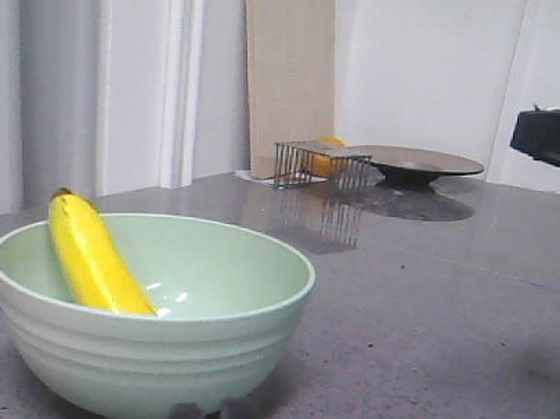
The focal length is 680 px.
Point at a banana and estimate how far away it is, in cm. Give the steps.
Pixel: (101, 282)
Edge pixels: (65, 275), (114, 247)
Size in pixels = sqrt((114 - 65)^2 + (275 - 247)^2) = 56 px
Real size ≈ 3.8 cm
Depth = focal length * real size / size in pixels = 680 * 3.8 / 56 = 46.1 cm
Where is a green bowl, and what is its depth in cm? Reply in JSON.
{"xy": [227, 288], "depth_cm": 50.3}
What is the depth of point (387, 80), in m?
1.35
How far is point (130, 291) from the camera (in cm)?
44.1
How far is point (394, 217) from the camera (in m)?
1.00
